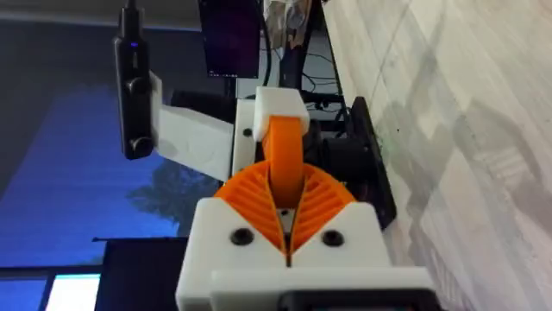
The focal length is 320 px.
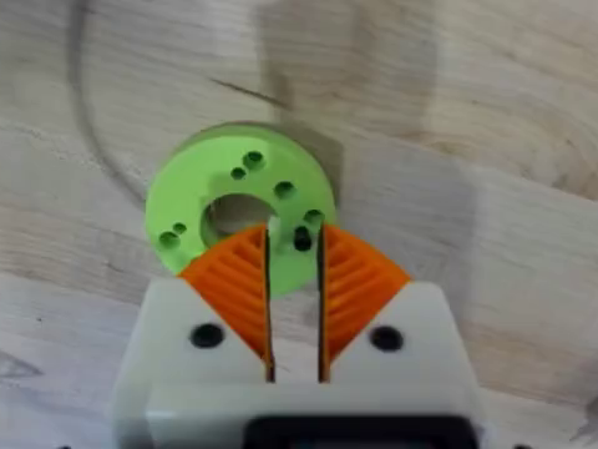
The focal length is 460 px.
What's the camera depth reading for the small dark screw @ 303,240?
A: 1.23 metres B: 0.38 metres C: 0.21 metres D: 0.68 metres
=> C
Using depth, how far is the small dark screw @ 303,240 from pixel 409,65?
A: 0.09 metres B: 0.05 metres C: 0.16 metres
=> A
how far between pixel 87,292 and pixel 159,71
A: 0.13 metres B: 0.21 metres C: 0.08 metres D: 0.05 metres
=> A
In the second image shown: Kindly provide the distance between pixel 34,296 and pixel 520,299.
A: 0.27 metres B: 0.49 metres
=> A
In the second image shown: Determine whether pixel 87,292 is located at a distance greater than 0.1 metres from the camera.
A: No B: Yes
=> B
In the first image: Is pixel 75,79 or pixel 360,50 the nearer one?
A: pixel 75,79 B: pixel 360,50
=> B
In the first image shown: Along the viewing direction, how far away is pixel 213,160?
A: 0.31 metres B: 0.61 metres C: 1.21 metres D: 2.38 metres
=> A
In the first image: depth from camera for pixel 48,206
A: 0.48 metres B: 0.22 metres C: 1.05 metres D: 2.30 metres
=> D
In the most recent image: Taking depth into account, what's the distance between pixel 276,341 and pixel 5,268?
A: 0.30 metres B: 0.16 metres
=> B
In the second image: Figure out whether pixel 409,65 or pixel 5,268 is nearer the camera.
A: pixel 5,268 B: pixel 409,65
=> B
